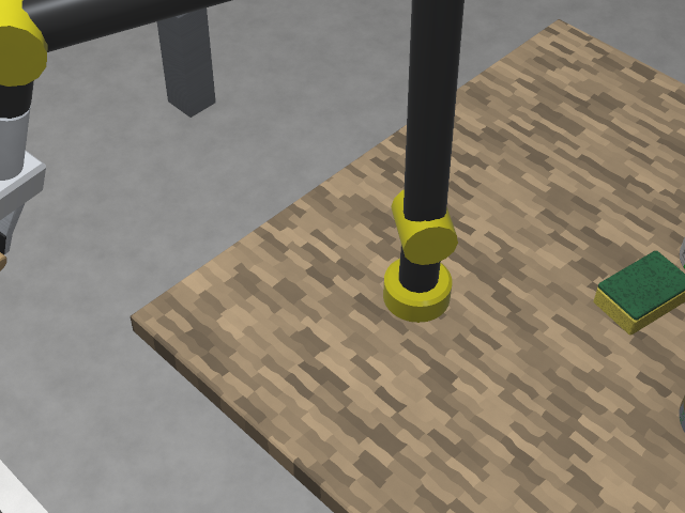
Is the surface at x=424, y=156 or the sponge at x=643, y=292 the nearer one? surface at x=424, y=156
Judge whether the surface at x=408, y=238 lies more than 200 cm away from the camera. Write 1 for yes and 0 for no. 0
Distance, the surface at x=408, y=238 to the sponge at x=643, y=292? Report lengths in cm. 27.6
Could you estimate how far the surface at x=411, y=193 is from the camera? Report lengths in cm. 101.6
What's the camera's distance to the surface at x=599, y=275? Report lengths in cm. 118.5
